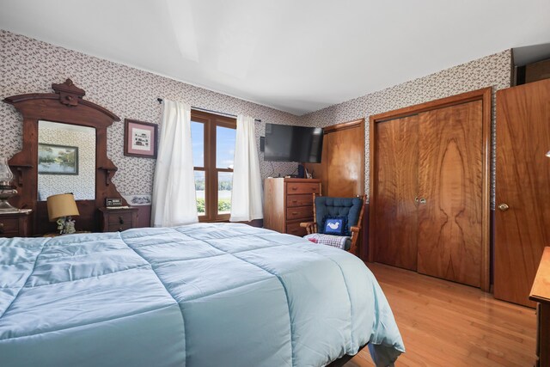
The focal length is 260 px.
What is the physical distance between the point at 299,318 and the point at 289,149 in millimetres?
3146

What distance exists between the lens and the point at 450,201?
2.97 metres

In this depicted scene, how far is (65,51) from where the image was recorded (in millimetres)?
2564

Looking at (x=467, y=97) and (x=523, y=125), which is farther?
(x=467, y=97)

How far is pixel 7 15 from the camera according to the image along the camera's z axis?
2080 millimetres

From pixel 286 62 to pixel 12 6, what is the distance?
2.28m

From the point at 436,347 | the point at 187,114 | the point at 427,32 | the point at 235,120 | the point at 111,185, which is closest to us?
the point at 436,347

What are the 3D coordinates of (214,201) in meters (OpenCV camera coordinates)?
(-0.87, 0.26, 3.70)

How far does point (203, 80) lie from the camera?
3232 mm

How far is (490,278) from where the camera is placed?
265 cm

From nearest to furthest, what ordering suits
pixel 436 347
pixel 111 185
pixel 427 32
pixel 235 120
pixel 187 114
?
1. pixel 436 347
2. pixel 427 32
3. pixel 111 185
4. pixel 187 114
5. pixel 235 120

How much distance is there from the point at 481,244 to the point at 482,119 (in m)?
1.32

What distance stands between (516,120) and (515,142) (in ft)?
0.63

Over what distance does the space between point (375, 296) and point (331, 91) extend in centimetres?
294

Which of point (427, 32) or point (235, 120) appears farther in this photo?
point (235, 120)

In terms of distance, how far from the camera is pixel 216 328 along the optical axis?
81cm

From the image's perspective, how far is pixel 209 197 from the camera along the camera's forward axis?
3.66m

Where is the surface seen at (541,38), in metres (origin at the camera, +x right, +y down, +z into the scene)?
(2.41, -1.31, 2.32)

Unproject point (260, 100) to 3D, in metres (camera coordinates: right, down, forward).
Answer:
(-0.22, -1.29, 3.97)

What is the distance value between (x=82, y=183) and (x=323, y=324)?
8.97ft

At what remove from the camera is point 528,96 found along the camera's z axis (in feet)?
7.35

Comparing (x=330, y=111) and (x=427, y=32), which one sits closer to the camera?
(x=427, y=32)

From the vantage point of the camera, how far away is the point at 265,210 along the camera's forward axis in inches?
160
